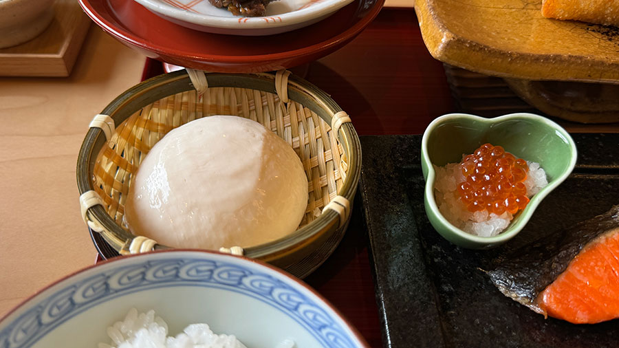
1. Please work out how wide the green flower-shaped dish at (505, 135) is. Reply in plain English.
2.5 inches, roughly.
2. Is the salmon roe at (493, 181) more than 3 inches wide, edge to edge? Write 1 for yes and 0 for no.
0
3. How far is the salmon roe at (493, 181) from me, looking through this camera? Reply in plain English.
About 11.1 inches.
